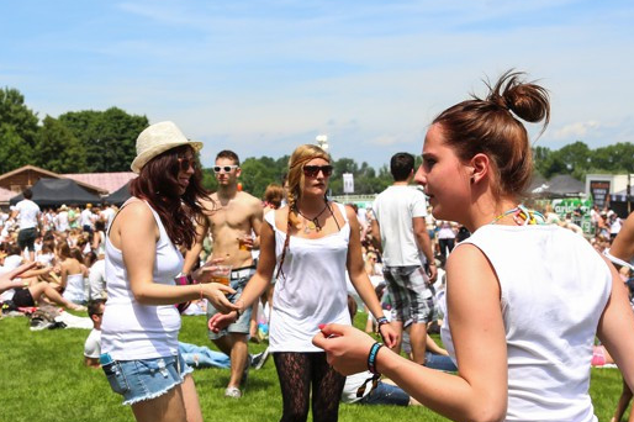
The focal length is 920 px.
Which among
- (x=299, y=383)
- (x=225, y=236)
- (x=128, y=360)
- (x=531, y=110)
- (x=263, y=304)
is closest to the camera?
(x=531, y=110)

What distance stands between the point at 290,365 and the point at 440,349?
639cm

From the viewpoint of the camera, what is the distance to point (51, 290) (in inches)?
160

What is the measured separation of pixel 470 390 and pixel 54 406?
7.32 metres

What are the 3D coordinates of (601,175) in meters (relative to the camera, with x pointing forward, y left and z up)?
(37.17, -11.18, 1.35)

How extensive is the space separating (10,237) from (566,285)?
2445 centimetres

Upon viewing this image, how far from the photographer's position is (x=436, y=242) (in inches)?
914

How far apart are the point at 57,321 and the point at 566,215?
65.7ft

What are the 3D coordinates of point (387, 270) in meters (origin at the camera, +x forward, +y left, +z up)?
(9.50, -0.72, -0.62)

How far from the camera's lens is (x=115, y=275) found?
444 centimetres

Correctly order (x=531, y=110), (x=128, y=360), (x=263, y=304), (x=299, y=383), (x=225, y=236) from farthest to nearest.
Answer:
(x=263, y=304)
(x=225, y=236)
(x=299, y=383)
(x=128, y=360)
(x=531, y=110)

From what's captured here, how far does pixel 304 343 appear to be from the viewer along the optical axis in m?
5.49

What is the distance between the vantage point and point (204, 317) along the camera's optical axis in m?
14.3

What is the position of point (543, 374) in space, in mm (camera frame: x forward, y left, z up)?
(2256, -547, -398)

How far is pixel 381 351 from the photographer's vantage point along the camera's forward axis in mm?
2140

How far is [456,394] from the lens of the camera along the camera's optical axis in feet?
6.81

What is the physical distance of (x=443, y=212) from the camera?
2.43m

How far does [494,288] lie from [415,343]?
7325mm

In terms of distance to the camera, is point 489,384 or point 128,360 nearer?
point 489,384

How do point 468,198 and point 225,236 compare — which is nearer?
point 468,198

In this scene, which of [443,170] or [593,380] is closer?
[443,170]

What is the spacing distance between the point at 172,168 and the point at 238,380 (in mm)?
5054

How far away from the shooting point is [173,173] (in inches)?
177
